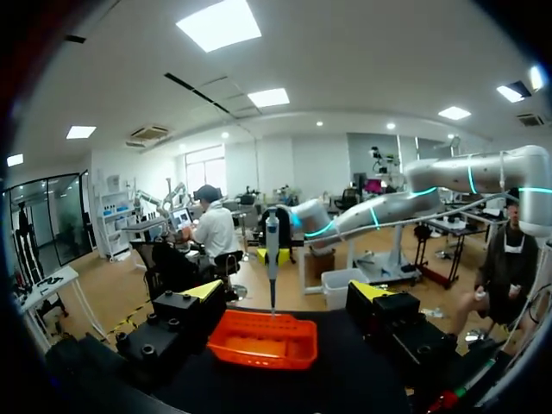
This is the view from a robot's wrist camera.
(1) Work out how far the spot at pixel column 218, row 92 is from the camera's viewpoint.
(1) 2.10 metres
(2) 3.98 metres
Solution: (1) 2.10 metres
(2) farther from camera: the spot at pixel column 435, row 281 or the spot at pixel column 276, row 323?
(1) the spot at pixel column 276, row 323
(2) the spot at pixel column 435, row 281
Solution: (2) the spot at pixel column 435, row 281
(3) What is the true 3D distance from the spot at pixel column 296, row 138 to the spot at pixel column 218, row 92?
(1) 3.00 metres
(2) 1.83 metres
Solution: (1) 3.00 metres
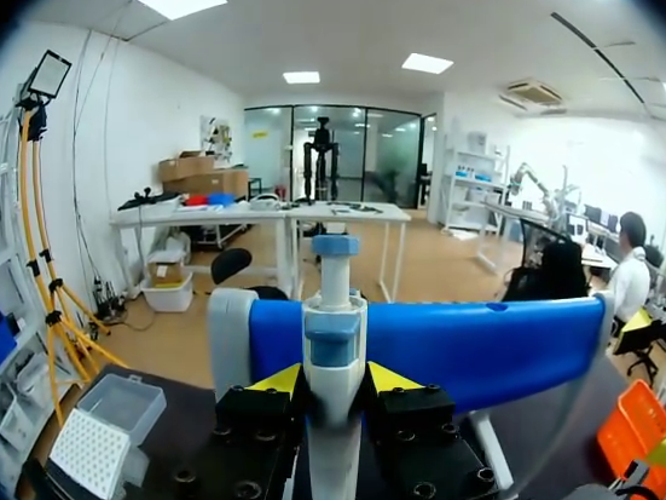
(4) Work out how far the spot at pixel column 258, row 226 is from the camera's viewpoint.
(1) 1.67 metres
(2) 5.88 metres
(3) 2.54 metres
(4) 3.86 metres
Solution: (4) 3.86 metres
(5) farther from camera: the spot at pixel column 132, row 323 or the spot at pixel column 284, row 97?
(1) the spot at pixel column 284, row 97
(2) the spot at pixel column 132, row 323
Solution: (1) the spot at pixel column 284, row 97
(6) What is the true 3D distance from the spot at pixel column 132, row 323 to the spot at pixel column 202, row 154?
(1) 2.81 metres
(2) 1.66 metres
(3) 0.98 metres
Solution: (1) 2.81 metres
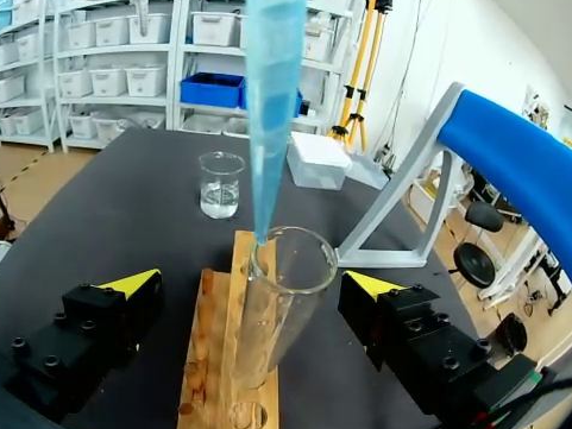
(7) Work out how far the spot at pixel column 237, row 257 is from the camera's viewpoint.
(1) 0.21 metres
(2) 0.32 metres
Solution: (1) 0.21 metres
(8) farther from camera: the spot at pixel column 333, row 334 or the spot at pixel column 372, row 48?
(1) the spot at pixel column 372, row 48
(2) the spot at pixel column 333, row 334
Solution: (1) the spot at pixel column 372, row 48
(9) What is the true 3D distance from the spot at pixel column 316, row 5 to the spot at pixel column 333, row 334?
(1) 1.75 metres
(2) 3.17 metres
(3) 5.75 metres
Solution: (1) 1.75 metres
